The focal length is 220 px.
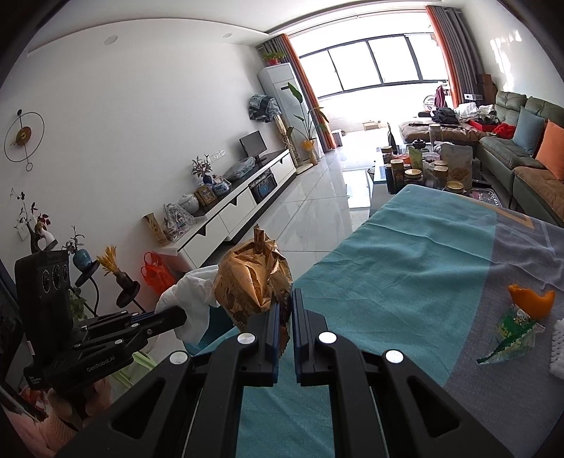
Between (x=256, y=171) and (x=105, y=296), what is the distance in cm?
190.1

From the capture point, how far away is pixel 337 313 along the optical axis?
0.654 feet

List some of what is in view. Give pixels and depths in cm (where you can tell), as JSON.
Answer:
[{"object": "orange peel", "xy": [530, 299]}, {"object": "green wrapper", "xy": [511, 334]}, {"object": "crumpled gold snack bag", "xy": [252, 281], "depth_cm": 14.4}]

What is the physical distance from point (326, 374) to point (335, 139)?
4.076 metres

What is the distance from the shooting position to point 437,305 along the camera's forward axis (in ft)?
0.519

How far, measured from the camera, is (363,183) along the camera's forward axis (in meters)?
2.099

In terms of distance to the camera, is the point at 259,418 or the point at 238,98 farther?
the point at 238,98

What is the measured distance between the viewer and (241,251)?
0.170 m

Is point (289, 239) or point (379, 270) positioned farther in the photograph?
point (289, 239)

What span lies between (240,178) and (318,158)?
5.158 feet

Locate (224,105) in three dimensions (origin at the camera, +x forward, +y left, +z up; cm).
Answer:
(219.4, 73.3, 170.5)

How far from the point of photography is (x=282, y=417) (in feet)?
0.434

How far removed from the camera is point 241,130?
2.473 meters

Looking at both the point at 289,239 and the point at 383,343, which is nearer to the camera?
the point at 383,343

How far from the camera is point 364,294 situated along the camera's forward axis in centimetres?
20.5

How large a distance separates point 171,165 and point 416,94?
4.726 m

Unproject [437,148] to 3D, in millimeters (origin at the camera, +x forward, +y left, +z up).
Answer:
(964, -923, 577)

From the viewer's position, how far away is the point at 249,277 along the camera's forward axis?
5.73 inches
